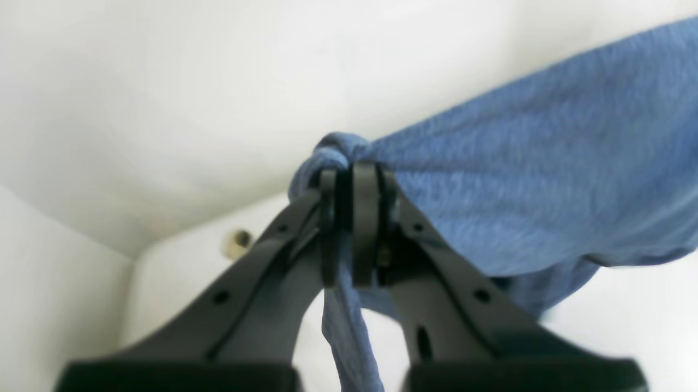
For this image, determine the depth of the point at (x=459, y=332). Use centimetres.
That's 5.9 centimetres.
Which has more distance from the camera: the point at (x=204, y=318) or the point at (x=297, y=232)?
I'd go with the point at (x=297, y=232).
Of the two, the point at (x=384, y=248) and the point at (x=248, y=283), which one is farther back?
The point at (x=384, y=248) is further.
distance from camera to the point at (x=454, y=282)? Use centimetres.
6.5 centimetres from the camera.
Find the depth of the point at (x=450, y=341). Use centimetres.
Estimated at 6.3 centimetres.
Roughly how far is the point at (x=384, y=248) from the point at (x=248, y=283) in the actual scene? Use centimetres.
Looks like 4.6 centimetres.
